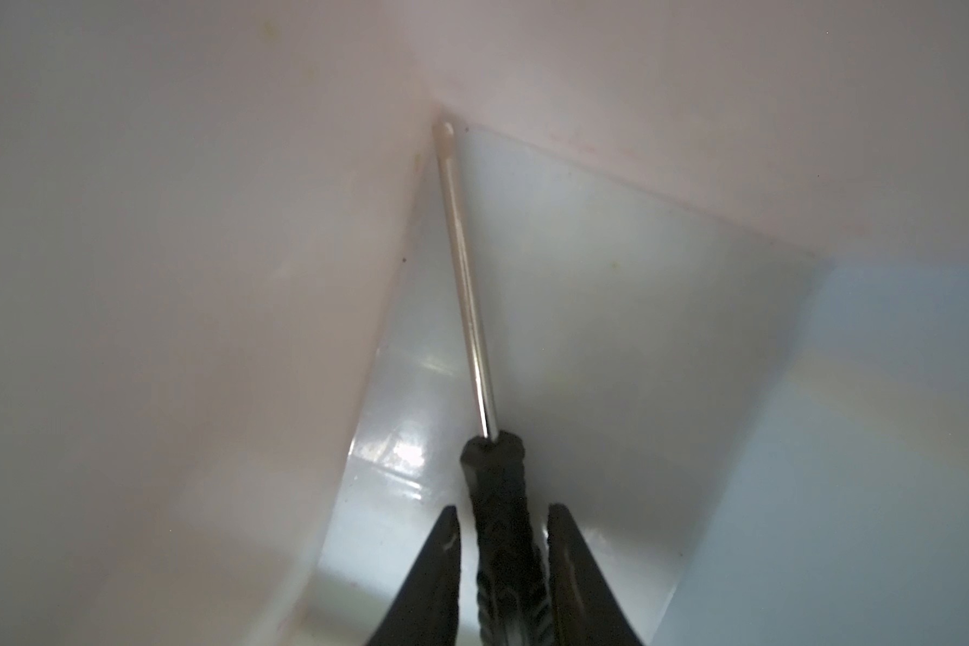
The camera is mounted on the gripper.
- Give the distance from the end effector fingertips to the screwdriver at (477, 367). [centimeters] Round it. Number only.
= 4
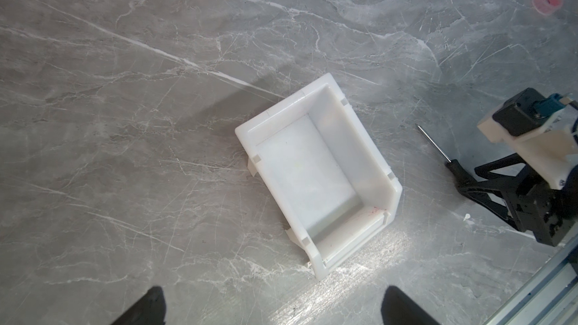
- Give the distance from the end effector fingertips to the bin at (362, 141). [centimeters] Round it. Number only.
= 19
